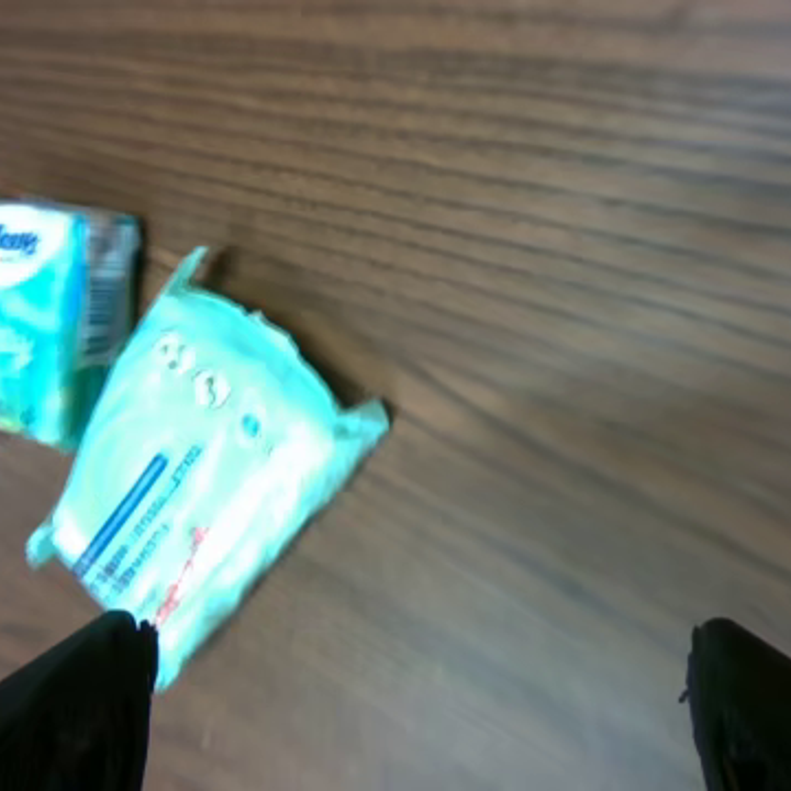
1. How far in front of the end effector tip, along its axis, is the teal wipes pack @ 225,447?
Approx. 10.6 cm.
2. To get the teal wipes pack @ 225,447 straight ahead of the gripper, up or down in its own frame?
You'd move down.
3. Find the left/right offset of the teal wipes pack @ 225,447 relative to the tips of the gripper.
Close to 6.0 cm left.
